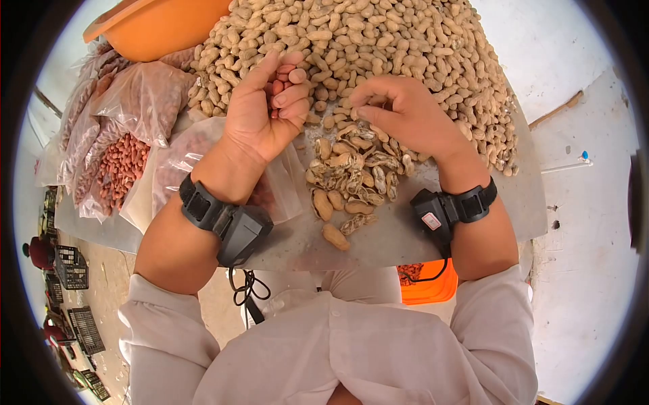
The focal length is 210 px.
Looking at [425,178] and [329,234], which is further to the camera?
[425,178]

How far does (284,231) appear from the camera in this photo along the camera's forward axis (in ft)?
0.82

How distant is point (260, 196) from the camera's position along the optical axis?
0.787ft

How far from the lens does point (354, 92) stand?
205mm

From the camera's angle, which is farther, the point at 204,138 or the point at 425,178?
the point at 425,178

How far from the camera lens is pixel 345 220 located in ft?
0.83

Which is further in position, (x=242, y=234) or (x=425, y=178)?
(x=425, y=178)

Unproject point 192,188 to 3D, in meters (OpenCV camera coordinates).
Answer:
(-0.128, -0.013, 0.165)

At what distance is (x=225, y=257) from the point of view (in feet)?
0.60

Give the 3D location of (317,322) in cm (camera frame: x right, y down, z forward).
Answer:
(-1.3, 14.7, 22.0)

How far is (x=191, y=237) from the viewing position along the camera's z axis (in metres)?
0.17

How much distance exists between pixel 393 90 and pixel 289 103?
10.3 cm

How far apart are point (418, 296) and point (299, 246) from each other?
2.567ft

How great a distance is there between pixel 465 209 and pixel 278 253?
0.726 ft

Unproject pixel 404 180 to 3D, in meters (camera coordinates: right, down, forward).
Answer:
(0.104, -0.029, 0.271)

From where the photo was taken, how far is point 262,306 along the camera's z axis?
43.0 cm

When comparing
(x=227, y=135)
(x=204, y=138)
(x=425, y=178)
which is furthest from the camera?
(x=425, y=178)

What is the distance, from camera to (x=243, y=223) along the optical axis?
0.17m

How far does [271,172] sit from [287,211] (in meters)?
0.05

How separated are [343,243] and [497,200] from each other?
0.626 ft

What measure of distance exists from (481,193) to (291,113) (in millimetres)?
215

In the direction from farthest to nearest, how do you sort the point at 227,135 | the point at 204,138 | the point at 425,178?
the point at 425,178 > the point at 204,138 > the point at 227,135

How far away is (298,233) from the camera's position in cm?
24.6
